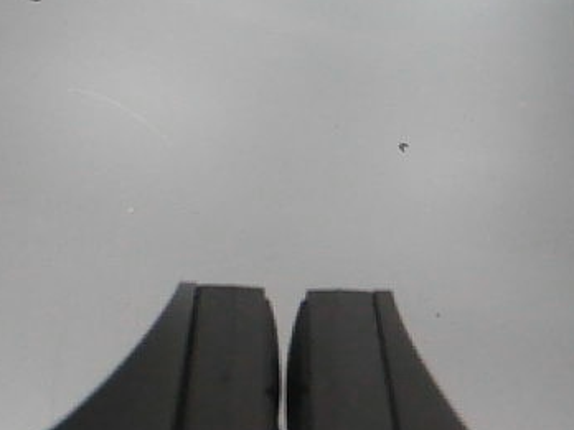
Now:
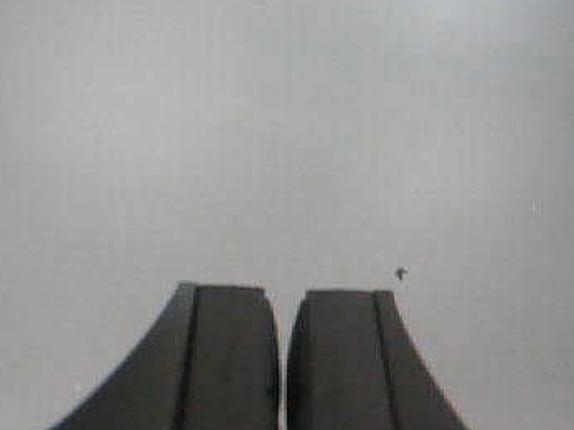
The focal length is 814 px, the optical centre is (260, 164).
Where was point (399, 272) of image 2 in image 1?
[396, 258]
